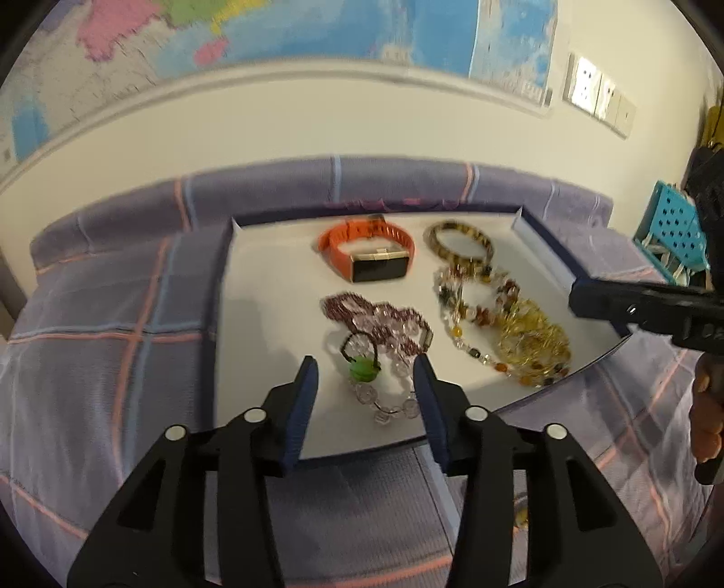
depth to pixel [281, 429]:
7.3 cm
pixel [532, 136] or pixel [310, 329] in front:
pixel [310, 329]
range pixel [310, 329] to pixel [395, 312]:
5.5 cm
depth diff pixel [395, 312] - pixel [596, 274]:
-6.1 cm
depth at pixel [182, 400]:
12.4 cm
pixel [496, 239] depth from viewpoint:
25.8 cm
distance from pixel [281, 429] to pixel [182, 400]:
9.6 cm
